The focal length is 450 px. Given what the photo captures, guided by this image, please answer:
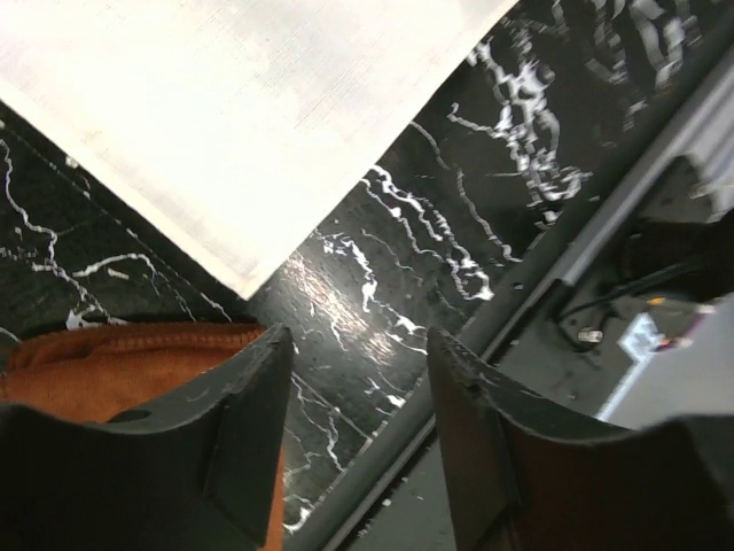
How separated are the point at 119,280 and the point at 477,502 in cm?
24.1

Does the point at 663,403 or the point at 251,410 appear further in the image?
the point at 663,403

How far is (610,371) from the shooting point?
1.287 ft

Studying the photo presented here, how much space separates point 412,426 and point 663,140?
33.0 centimetres

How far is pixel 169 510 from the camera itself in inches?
2.37

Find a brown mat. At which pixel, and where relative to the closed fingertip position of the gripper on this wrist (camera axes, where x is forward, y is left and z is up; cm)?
(104, 362), offset (7.9, 13.4, -2.3)

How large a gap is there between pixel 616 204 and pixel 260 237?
300 millimetres

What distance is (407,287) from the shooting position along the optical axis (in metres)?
0.319

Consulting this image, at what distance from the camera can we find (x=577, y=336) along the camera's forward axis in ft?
1.206

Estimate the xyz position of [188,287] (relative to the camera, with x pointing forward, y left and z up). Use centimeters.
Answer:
(26.8, 10.8, -0.5)

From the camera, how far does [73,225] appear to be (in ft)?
0.799

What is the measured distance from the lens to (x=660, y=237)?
0.349 m

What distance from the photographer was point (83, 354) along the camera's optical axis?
23.4 cm

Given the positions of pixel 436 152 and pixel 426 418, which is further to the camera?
pixel 426 418

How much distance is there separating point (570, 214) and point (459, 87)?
0.454ft

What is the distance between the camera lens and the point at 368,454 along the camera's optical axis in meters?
0.324

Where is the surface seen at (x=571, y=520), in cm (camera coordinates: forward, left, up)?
(5.2, -2.4, -2.8)

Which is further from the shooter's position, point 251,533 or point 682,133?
point 682,133
